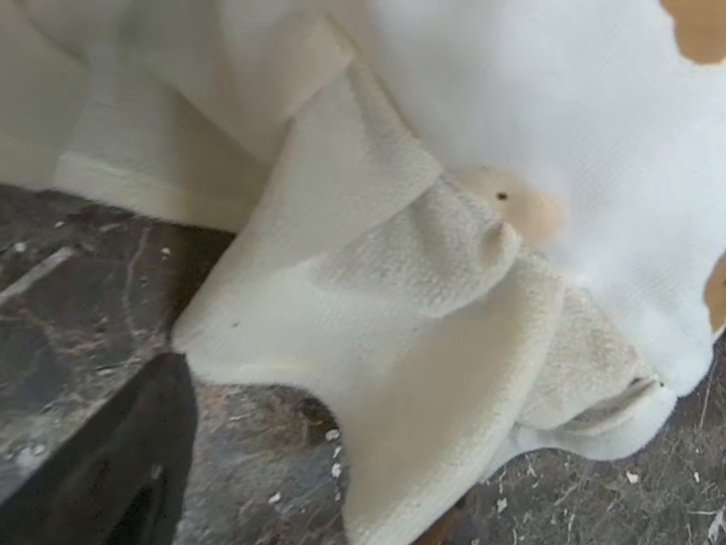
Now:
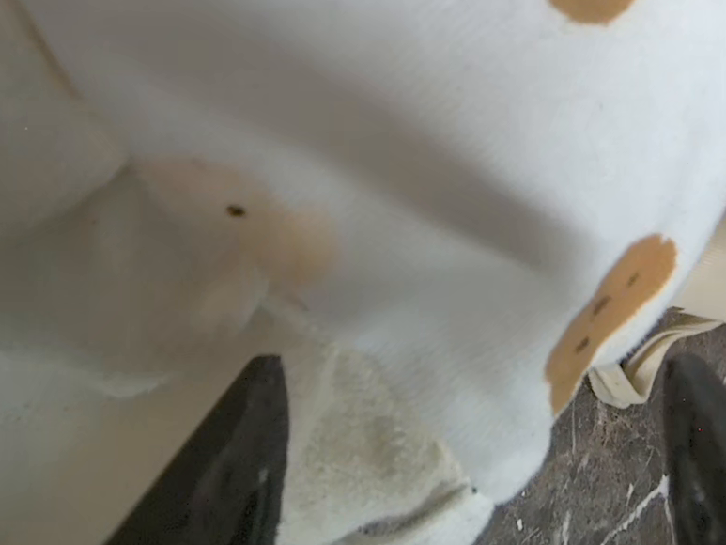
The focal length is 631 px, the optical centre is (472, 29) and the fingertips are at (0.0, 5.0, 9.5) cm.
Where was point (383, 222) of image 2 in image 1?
[591, 197]
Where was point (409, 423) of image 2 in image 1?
[614, 333]
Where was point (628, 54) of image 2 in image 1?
out of view
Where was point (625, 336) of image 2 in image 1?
out of view
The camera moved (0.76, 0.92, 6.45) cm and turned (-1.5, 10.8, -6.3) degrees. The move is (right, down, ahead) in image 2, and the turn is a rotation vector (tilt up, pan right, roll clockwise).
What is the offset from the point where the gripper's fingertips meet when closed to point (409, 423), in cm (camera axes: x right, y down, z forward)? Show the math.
In image 1: (614, 333)
Lens distortion: small
Without the rotation = (614, 333) rotated by (1.5, -10.8, 6.3) degrees = (460, 314)
Parallax in y = 314 - 423 = -109 px
Pixels from centre = 314 - 29 = 285 px
Depth = (focal length * move down - pixels from centre * move ahead) / parallax = (631 * 0.92 - 285 * 6.45) / (-109) = (580.52 - 1838.25) / (-109) = -1257.73 / (-109) = 11.5 cm
Right of the camera ~ -1.1 cm
Down from the camera ~ 6.7 cm
Offset = (right, down, depth) - fingertips = (-1.1, 6.7, 11.5) - (0.0, 5.0, 9.5) = (-1.1, 1.7, 2.0) cm
Between the fingers? no
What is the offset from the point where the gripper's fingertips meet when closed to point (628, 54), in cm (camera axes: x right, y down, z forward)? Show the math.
In image 1: out of view, so can't triangulate
Estimated depth ~ 10.5 cm
Right of the camera = (x - centre x) * depth / focal length = (628 - 472) * 10.5 / 631 = 2.6 cm
Down from the camera = (y - centre y) * depth / focal length = (54 - 29) * 10.5 / 631 = 0.4 cm
Offset = (right, down, depth) - fingertips = (2.6, 0.4, 10.5) - (0.0, 5.0, 9.5) = (2.6, -4.6, 1.0) cm
Between the fingers? no
